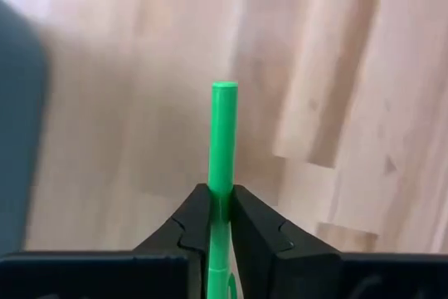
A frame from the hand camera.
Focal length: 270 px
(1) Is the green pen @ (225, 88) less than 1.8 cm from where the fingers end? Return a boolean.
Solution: False
